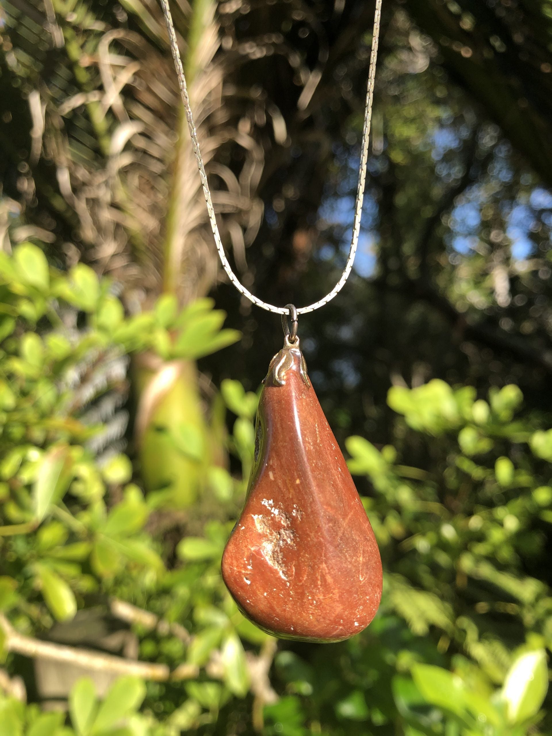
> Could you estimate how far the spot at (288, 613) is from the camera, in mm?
311 mm.
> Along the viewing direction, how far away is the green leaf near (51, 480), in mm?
397 mm.
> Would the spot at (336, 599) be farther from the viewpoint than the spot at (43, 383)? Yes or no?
No.
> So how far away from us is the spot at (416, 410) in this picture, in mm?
542 mm.
